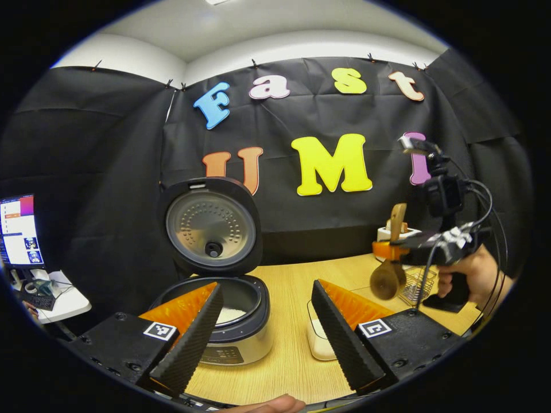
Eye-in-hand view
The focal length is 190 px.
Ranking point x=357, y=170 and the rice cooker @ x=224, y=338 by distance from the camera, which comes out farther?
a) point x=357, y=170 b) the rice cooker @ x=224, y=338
a
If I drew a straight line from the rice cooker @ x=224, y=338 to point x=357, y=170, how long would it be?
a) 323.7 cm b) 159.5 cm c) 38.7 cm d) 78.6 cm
d
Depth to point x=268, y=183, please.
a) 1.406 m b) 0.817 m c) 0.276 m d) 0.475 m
b
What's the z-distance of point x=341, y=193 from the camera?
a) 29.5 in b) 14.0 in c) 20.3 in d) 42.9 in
a
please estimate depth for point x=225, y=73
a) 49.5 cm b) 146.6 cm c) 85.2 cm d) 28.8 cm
c
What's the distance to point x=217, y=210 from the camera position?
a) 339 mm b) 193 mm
a
